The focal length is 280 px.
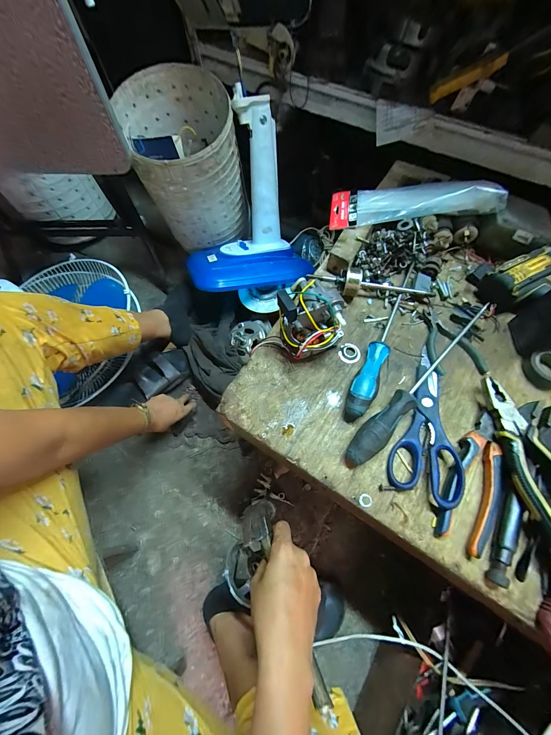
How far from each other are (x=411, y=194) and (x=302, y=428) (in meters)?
0.43

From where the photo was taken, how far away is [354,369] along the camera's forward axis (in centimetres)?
39.9

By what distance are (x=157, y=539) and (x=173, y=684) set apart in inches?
11.33

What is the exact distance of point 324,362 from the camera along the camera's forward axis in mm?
404

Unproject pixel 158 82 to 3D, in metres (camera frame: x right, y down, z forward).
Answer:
(-0.255, -0.619, 0.605)

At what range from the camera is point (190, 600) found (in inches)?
21.56

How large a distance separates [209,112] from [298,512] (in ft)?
3.09

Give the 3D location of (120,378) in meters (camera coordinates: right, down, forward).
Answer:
(-0.389, 0.028, 0.699)

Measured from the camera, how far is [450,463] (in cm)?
34.1

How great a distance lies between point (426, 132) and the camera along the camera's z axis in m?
0.51

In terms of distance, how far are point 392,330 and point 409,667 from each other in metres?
0.52

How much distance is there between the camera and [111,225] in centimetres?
75.4

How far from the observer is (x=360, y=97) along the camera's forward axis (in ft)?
1.73

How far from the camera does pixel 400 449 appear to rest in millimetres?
351

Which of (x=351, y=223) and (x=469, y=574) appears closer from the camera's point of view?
(x=469, y=574)

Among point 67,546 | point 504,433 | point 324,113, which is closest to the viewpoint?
point 504,433

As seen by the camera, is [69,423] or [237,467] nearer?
[69,423]

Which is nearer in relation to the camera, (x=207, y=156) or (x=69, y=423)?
(x=69, y=423)

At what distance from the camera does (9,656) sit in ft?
0.66

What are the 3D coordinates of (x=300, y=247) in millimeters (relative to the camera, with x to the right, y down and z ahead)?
(73, -343, 797)

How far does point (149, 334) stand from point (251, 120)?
0.50 m

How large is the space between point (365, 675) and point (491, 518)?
42.9 cm

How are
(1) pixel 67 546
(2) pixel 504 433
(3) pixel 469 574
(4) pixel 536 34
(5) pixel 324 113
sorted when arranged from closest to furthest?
(3) pixel 469 574, (2) pixel 504 433, (1) pixel 67 546, (4) pixel 536 34, (5) pixel 324 113
